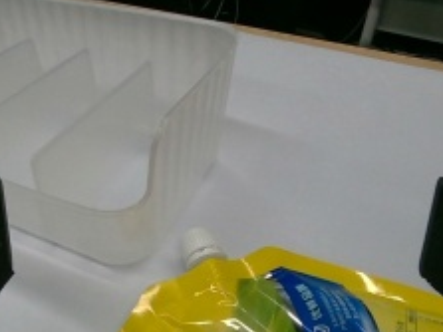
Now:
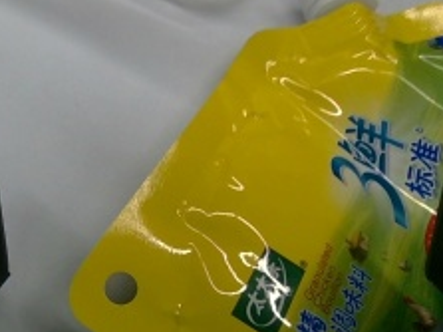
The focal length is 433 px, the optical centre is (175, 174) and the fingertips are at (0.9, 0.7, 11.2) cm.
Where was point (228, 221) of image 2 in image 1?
out of view
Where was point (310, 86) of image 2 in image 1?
[182, 322]
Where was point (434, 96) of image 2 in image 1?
[259, 319]
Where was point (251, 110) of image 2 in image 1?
out of view
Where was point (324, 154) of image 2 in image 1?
out of view
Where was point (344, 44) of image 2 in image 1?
[204, 288]
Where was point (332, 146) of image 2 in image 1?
out of view
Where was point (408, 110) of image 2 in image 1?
[243, 331]
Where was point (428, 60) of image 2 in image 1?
[261, 291]
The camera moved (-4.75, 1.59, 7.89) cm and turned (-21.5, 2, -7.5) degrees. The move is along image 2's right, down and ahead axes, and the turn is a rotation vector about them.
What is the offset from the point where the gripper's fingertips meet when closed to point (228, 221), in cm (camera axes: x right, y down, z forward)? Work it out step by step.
Match in image 1: out of view, so can't triangulate
Depth ≈ 10.6 cm
Right of the camera = (x − centre x) × depth / focal length = (228 − 175) × 10.6 / 433 = 1.3 cm
Down from the camera = (y − centre y) × depth / focal length = (221 − 174) × 10.6 / 433 = 1.2 cm
Offset = (right, down, depth) − fingertips = (1.3, 1.2, 10.6) − (0.9, 0.7, 11.2) = (0.4, 0.5, -0.6) cm
Between the fingers? yes
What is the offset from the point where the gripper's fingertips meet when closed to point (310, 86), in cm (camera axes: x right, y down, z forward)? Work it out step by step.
Match in image 1: (182, 322)
Lens distortion: small
Corrected for the turn = (182, 322) rotated by (21.5, -2, 7.5) degrees = (159, 153)
Shift in x = 159 − 310 = -151 px
Pixels from centre = 159 − 175 = -16 px
Depth = (focal length × move right − pixels from centre × move ahead) / shift = (433 × (-4.75) − (-16) × 7.89) / (-151) = (-2056.75 − (-126.24)) / (-151) = -1930.51 / (-151) = 12.8 cm
Right of the camera = (x − centre x) × depth / focal length = (310 − 175) × 12.8 / 433 = 4.0 cm
Down from the camera = (y − centre y) × depth / focal length = (86 − 174) × 12.8 / 433 = -2.6 cm
Offset = (right, down, depth) − fingertips = (4.0, -2.6, 12.8) − (0.9, 0.7, 11.2) = (3.1, -3.3, 1.6) cm
Between the fingers? no
